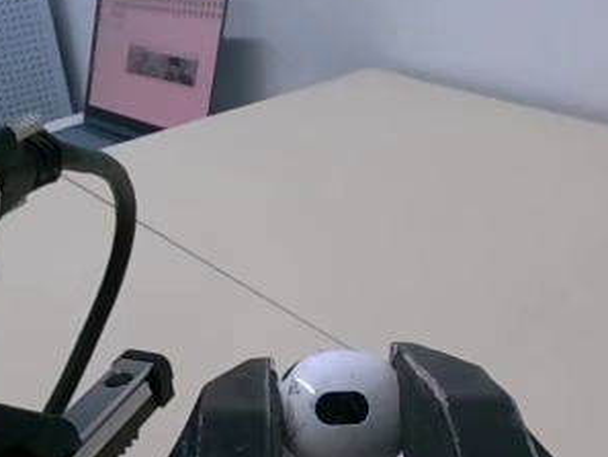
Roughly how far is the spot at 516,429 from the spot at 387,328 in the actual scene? Approx. 360 mm.
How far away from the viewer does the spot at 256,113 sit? Approx. 775 mm.
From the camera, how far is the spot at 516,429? Approx. 74 mm.
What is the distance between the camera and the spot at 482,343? Approx. 416 mm.
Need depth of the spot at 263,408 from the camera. Approx. 80 mm.
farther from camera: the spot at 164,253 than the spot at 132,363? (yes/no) Yes.
